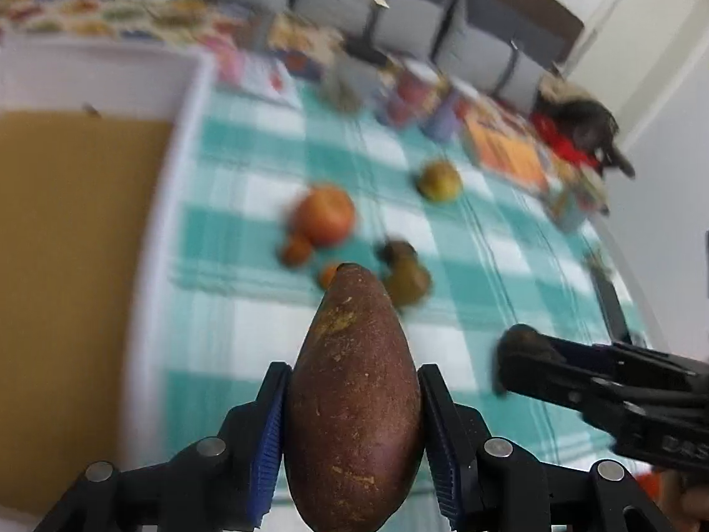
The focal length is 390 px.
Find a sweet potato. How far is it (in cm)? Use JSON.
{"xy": [351, 417], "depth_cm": 8.9}
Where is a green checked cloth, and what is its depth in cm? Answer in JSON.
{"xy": [500, 265], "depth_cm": 51.7}
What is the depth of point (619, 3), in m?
1.408
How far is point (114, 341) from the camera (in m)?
0.249
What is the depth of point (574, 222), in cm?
67.1
